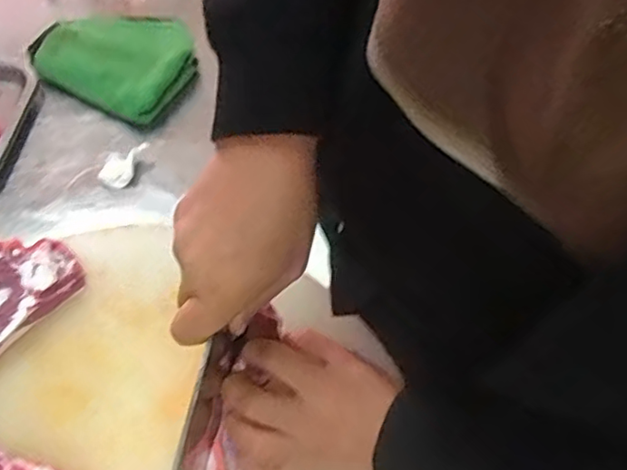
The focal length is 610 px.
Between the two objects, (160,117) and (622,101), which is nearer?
(622,101)

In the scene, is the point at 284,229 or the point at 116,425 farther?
the point at 116,425

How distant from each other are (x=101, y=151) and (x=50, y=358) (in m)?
0.274

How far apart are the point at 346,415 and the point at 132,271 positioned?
241mm

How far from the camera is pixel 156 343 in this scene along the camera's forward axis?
49.7 cm

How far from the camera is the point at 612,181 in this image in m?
0.222

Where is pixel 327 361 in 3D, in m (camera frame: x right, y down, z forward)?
(0.009, 0.094, 0.457)

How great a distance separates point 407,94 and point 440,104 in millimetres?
16

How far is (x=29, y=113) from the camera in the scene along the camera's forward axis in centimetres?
67.6

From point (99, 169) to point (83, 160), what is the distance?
0.025 meters

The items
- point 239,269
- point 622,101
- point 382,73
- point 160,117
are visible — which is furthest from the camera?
point 160,117

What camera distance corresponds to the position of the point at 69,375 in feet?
1.541

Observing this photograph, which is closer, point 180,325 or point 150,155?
point 180,325

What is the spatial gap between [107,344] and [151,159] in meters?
0.243

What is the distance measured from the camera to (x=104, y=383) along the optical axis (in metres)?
0.472

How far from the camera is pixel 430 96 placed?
0.283 metres

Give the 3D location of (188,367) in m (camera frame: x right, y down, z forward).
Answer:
(-0.103, 0.109, 0.488)

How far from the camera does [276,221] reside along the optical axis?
346mm

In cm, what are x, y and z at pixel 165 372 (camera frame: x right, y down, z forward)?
(-12.1, 11.3, 48.5)

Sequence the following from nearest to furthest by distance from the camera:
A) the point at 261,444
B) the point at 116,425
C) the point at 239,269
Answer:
the point at 239,269
the point at 261,444
the point at 116,425

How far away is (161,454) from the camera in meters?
0.444

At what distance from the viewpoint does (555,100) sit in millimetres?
235

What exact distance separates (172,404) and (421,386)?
18.9 cm
